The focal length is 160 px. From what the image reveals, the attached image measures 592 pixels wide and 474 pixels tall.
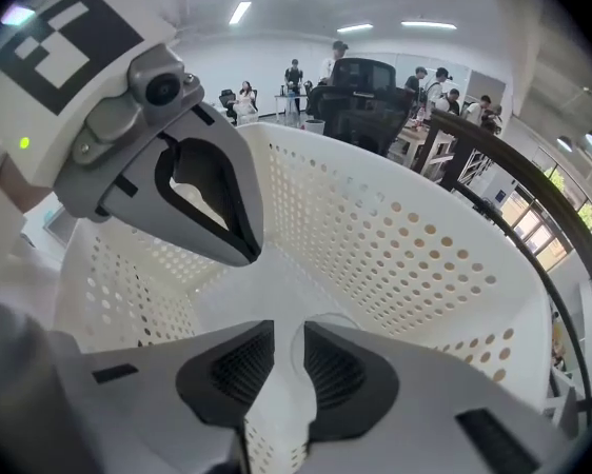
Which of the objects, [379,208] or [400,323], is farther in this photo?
[400,323]

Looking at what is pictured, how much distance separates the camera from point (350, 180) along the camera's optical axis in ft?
0.46

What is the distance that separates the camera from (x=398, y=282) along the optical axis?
0.478 feet

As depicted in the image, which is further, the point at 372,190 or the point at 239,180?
the point at 372,190

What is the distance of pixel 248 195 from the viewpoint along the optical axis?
0.348 ft

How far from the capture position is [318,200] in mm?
185

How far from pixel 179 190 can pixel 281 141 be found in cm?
15.0

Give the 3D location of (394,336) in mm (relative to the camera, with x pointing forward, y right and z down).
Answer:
(180, 139, 136)

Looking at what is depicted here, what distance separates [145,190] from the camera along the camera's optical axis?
0.06 metres

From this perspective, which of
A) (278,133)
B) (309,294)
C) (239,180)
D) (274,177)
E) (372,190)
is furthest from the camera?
(309,294)

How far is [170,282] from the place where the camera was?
225 mm

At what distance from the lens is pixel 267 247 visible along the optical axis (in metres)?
0.33

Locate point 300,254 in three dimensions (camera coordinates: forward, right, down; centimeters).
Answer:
(28.4, 0.9, 3.1)

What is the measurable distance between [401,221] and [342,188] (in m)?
0.06

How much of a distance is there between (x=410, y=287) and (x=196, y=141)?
21.1cm

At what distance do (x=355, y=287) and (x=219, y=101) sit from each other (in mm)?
5257

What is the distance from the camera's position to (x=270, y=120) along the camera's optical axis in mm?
3887

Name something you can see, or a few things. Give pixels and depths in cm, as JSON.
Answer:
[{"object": "wall", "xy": [391, 240], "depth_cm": 13.4}]
